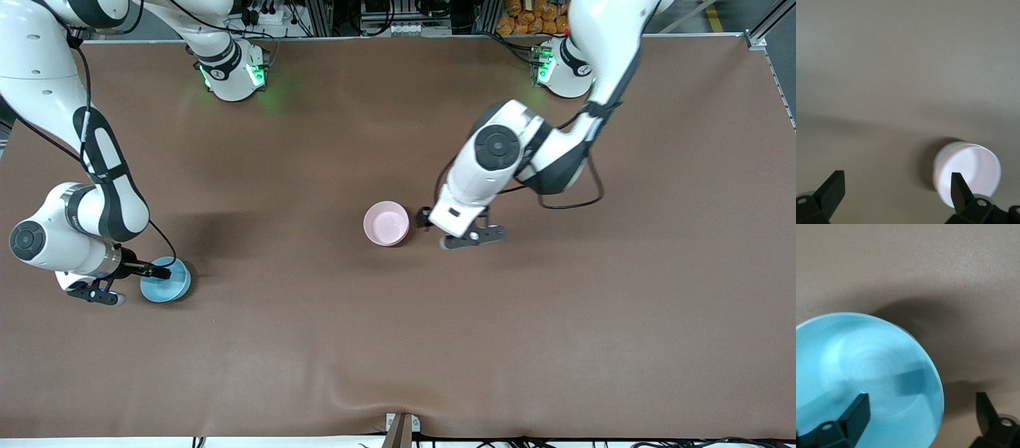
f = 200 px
How do I get my jaws over to the blue bowl at (856, 379)? Need all three directions. No need to be exact.
Answer:
6cm left; 1cm up; 1cm forward
